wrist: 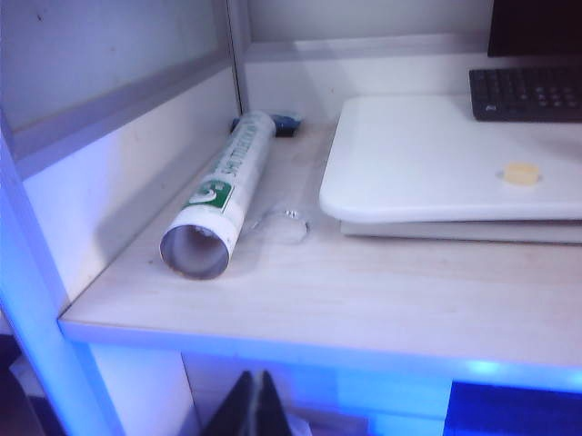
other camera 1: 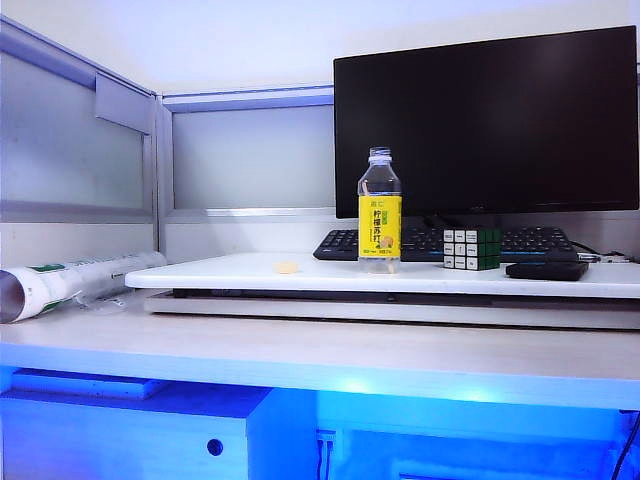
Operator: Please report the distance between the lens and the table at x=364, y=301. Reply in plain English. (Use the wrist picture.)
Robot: About 15.2 inches.
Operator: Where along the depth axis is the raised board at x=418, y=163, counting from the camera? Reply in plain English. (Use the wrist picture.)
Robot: I'd estimate 20.2 inches.
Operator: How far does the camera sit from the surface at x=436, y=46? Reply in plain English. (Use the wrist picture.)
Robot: Close to 30.5 inches.
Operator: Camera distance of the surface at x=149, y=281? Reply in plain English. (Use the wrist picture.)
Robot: Around 16.9 inches.
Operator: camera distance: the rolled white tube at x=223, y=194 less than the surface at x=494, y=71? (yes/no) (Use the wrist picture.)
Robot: yes
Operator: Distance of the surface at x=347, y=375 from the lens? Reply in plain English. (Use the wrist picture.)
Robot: It's roughly 23.6 inches from the lens.
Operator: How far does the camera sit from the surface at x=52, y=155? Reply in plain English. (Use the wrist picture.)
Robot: The depth is 14.8 inches.
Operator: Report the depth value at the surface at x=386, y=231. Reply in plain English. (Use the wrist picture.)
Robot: Estimated at 18.1 inches.
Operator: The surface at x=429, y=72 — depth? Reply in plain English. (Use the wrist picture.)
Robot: Close to 31.3 inches.
